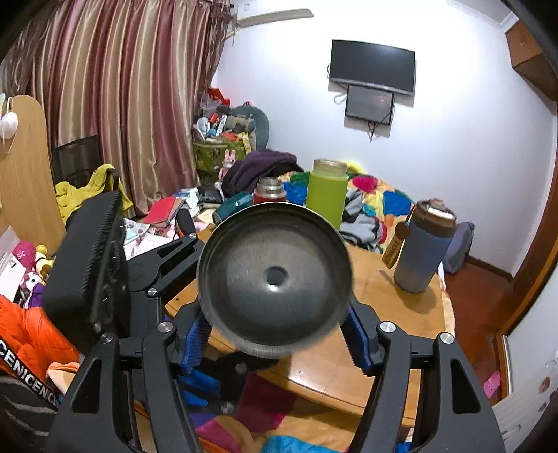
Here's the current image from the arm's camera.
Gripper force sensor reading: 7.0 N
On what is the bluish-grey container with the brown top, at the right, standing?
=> It is standing on the wooden table.
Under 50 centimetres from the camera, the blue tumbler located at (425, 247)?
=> Yes.
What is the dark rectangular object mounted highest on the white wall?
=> It appears to be a flat-screen television or monitor.
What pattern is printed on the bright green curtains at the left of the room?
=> The curtains are not bright green; they are striped in muted reddish and beige tones.
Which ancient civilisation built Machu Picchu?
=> Machu Picchu was built by the Inca civilisation in the fifteenth century.
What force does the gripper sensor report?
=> The gripper sensor reports a force of 7.0 N.
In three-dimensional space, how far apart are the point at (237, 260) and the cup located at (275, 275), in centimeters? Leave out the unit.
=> 1.9
